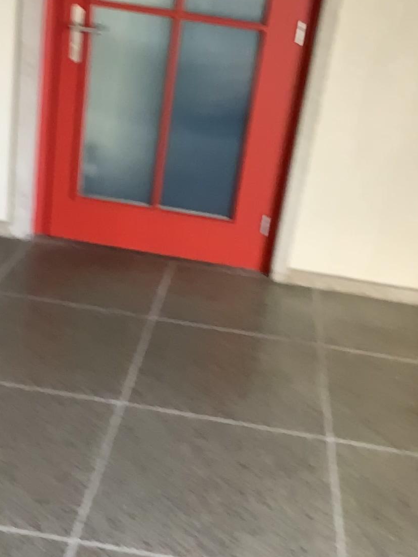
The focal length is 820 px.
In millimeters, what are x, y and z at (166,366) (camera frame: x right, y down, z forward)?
(-152, 322, 2959)

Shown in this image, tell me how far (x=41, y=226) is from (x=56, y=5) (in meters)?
1.01

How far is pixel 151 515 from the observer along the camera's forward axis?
7.16ft

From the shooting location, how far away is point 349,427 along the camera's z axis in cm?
275

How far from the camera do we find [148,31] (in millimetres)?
4210

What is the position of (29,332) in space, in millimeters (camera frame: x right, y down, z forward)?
(-669, 203, 3038)

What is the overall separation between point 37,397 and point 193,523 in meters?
0.74

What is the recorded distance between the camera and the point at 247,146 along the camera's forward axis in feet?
12.2

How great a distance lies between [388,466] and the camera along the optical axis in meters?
2.57

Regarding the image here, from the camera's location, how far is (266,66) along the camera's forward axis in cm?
356

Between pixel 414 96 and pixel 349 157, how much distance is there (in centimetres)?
37

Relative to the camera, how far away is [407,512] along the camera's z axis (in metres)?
2.37

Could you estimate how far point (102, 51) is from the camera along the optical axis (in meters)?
4.43

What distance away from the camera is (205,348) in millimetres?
3142

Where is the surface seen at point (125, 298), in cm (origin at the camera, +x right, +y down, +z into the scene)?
(-35, 8, 344)
